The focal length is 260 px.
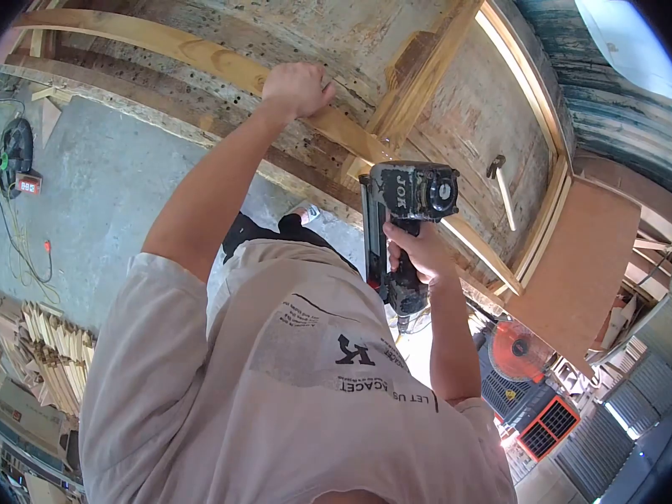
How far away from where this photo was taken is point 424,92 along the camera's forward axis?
41.8cm

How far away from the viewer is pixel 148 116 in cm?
32.7

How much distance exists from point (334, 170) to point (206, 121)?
0.276 metres

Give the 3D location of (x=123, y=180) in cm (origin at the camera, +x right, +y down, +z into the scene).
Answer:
(-98.1, -34.1, 85.8)

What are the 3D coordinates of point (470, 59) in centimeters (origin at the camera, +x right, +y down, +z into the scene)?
(39.7, -56.3, 51.6)

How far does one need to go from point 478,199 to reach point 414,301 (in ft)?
1.772

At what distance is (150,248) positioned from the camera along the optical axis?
0.181m

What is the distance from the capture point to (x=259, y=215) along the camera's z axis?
1197 millimetres

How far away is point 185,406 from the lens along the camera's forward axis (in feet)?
0.443

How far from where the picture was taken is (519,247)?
3.132 ft

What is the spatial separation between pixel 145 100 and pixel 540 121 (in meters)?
1.248

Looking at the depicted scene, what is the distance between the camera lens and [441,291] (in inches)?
13.82

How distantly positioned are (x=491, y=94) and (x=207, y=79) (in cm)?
78.7

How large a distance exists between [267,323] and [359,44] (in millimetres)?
559

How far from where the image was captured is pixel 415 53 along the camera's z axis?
42.2 centimetres

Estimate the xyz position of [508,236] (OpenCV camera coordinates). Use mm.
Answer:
(708, -69, 883)

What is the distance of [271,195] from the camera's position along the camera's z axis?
1.200 meters

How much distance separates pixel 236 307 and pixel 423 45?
628mm
